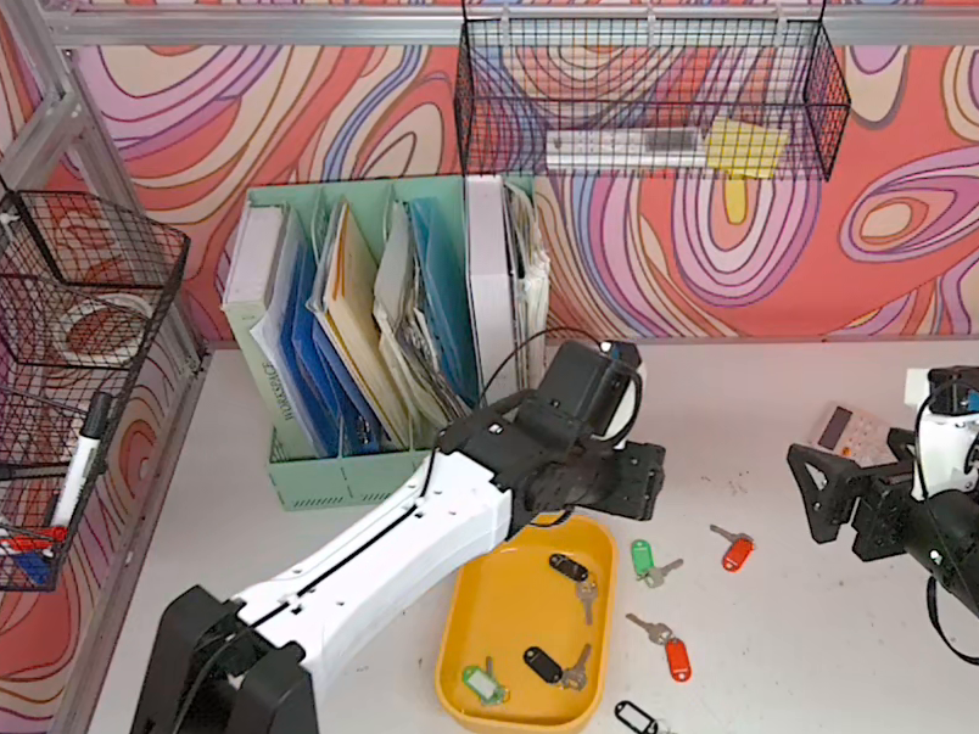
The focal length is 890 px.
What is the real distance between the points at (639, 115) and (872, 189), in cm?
30.7
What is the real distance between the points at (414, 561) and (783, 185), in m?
0.766
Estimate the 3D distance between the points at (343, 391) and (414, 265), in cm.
16.0
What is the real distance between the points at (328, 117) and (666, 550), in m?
0.625
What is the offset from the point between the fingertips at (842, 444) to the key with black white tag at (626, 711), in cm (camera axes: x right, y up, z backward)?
-16.3, -27.3, -18.3
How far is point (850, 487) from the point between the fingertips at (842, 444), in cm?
10.1
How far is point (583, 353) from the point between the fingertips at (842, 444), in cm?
23.0
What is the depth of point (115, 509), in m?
1.078
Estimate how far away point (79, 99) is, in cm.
95.1
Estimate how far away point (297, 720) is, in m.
0.459
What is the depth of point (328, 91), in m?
0.991
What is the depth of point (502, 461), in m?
0.594
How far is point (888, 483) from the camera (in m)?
0.615
